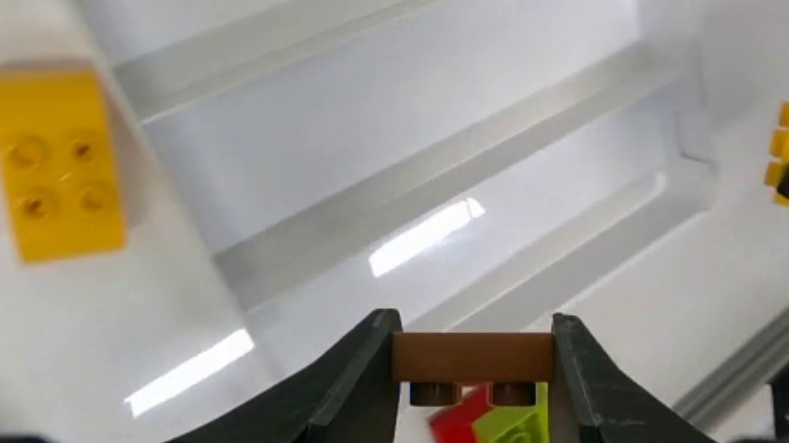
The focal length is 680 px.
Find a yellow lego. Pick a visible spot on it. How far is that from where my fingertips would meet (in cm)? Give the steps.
Where the fingertips would meet: at (465, 328), depth ≈ 14.9 cm
Yellow lego: at (47, 112), depth ≈ 20.9 cm
Forward = object depth - fingertip depth = 20.9 - 14.9 = 6.0 cm
Right of the fingertips ≈ -13.3 cm
Down from the fingertips ≈ -6.0 cm
Distance = sqrt(forward^2 + right^2 + down^2) = sqrt(6.0^2 + (-13.3)^2 + (-6.0)^2) = 15.8 cm
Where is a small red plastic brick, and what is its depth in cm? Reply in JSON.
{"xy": [452, 426], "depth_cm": 36.3}
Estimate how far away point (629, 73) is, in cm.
38.4
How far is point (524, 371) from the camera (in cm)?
13.3
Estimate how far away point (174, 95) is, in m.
0.256
